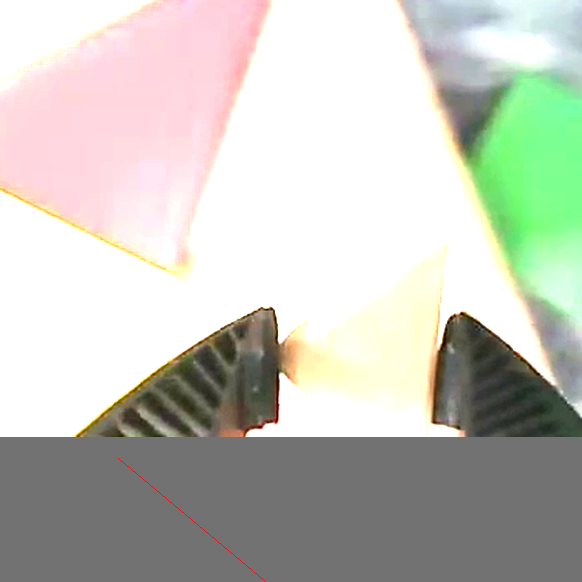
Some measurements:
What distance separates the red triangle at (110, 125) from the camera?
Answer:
About 0.165 metres
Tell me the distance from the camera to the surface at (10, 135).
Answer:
About 0.172 metres
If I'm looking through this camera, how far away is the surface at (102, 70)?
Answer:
About 0.162 metres
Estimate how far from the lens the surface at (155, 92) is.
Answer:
About 0.160 metres
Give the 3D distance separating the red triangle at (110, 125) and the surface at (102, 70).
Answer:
About 0.012 metres
